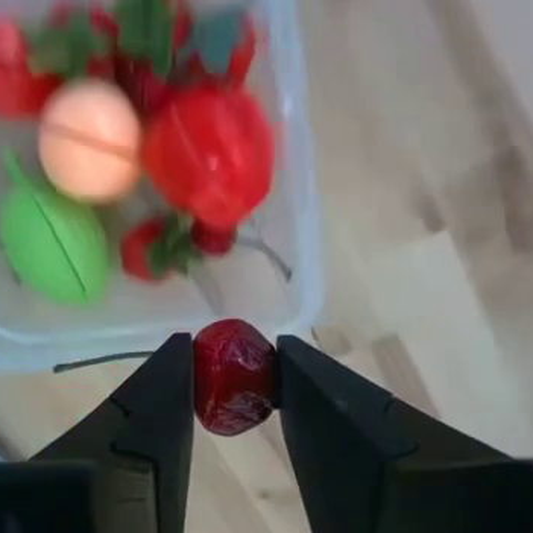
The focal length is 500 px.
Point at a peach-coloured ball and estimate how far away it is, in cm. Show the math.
Pixel: (88, 141)
Edge pixels: (89, 79), (89, 201)
Size in the image = 201 - 79 = 122 px
Physical size ≈ 5.2 cm
Depth = focal length × physical size / size in the image = 500 × 5.2 / 122 = 21.3 cm
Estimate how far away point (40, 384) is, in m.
0.317
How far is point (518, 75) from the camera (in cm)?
22.7
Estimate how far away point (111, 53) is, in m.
0.214
